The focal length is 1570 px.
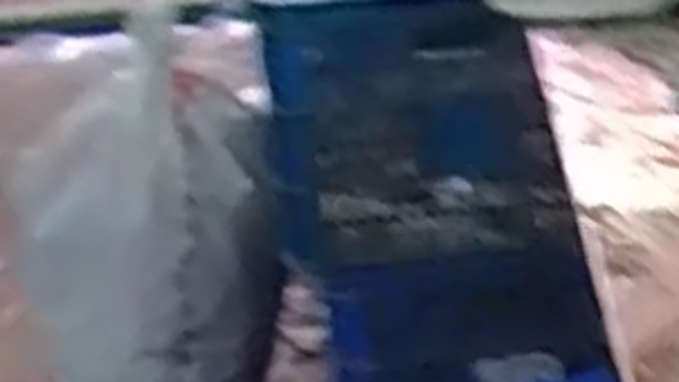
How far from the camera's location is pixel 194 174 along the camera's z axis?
162.2 centimetres

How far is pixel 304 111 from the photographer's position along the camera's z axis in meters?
1.561

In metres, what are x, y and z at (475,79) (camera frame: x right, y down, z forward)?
(0.136, -0.111, 1.565)

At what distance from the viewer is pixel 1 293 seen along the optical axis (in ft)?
7.143

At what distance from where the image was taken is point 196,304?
5.527 feet

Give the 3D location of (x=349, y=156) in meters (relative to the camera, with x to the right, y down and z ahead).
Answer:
(0.010, -0.036, 1.600)

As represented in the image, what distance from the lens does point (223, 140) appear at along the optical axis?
1625mm

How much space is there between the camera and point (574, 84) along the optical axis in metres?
1.050

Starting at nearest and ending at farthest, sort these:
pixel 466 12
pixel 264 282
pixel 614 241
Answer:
pixel 614 241 → pixel 466 12 → pixel 264 282

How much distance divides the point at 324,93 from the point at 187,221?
207mm

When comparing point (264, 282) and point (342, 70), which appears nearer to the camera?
point (342, 70)

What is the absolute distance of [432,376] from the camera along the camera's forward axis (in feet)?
5.433

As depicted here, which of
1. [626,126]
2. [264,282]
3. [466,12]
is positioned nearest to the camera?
[626,126]

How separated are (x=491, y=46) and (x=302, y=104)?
0.196 meters

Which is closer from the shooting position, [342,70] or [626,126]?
[626,126]

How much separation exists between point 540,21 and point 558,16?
0.045 ft

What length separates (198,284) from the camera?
1.675m

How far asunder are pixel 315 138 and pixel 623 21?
0.509 meters

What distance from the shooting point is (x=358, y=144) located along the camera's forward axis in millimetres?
1599

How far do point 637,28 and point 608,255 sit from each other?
35.1 cm

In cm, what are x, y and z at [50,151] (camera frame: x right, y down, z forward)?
(-31.3, -4.3, 170.8)

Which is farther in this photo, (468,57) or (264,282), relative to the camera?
(264,282)

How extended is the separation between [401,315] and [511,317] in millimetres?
121
